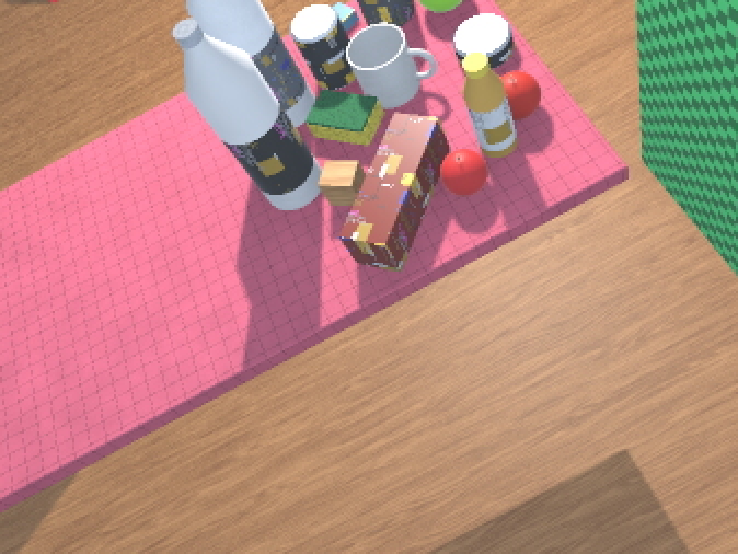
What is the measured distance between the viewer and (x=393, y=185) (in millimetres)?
960

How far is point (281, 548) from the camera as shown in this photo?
1809 millimetres

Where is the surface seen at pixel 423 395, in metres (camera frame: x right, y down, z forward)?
(0.132, 0.283, 1.867)

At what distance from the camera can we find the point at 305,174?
104.2 cm

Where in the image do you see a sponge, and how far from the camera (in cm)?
(344, 117), 108.3 cm

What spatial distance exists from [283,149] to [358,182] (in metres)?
0.109

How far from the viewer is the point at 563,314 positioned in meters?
1.846

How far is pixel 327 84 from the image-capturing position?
45.41 inches

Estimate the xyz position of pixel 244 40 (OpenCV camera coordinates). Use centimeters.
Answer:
(-16.4, -31.0, 100.2)

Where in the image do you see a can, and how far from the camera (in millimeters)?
[323,44], 1082 millimeters

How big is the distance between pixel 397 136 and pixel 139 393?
1.554 ft

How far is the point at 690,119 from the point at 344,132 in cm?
84.3

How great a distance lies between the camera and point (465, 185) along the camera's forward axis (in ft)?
3.150

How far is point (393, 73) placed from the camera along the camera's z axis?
1.056 m

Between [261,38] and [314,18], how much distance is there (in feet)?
0.366

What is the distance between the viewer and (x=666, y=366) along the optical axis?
171.2cm
